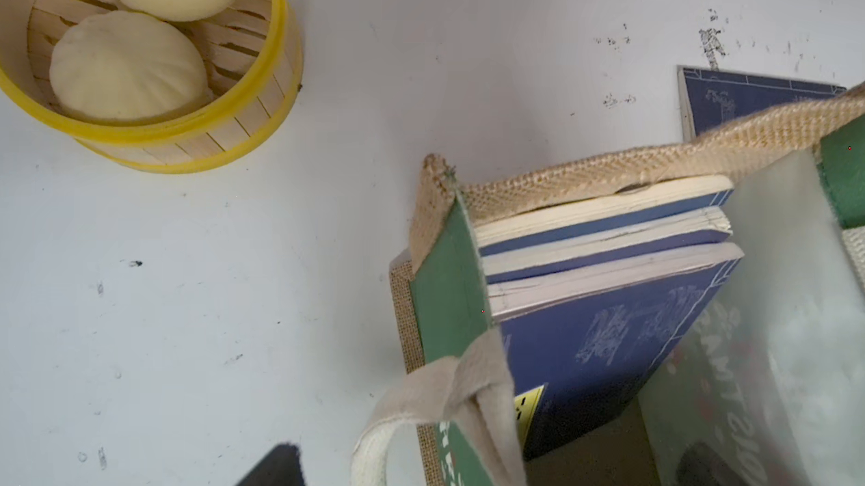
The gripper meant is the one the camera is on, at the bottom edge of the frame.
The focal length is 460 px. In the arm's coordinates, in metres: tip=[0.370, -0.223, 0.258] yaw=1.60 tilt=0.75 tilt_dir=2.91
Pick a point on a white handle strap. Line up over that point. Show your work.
White handle strap: at (460, 390)
Going straight down, the gripper lands at: (473, 447)
Gap right in the picture ≈ -0.003 m
Gap up in the picture ≈ 0.011 m
Picture right, in the arm's axes = (cos(yaw), sin(yaw)) = (cos(1.60), sin(1.60)) = (-0.029, 1.000)
Picture up, in the arm's axes = (-sin(yaw), cos(yaw)) = (-1.000, -0.029)
Move = gap right × picture right + gap up × picture up = -0.003 × (-0.029, 1.000) + 0.011 × (-1.000, -0.029) = (-0.011, -0.003) m
New position = tip + move = (0.370, -0.223) + (-0.011, -0.003) = (0.359, -0.226) m
Length of the move = √((-0.011)² + (-0.003)²) = 0.011 m
Lined up already (within 0.02 m)? 0.011 < 0.02, so yes
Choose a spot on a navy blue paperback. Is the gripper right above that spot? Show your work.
Navy blue paperback: at (588, 347)
Going straight down, the gripper lands at: (473, 447)
Gap right in the picture ≈ 0.082 m
Gap up in the picture ≈ 0.017 m
Picture right, in the arm's axes = (cos(yaw), sin(yaw)) = (cos(1.60), sin(1.60)) = (-0.029, 1.000)
Picture up, in the arm's axes = (-sin(yaw), cos(yaw)) = (-1.000, -0.029)
Move = gap right × picture right + gap up × picture up = 0.082 × (-0.029, 1.000) + 0.017 × (-1.000, -0.029) = (-0.019, 0.082) m
New position = tip + move = (0.370, -0.223) + (-0.019, 0.082) = (0.351, -0.141) m
Length of the move = √((-0.019)² + 0.082²) = 0.084 m
Lined up (within 0.02 m)? 0.084 ≥ 0.02, so no
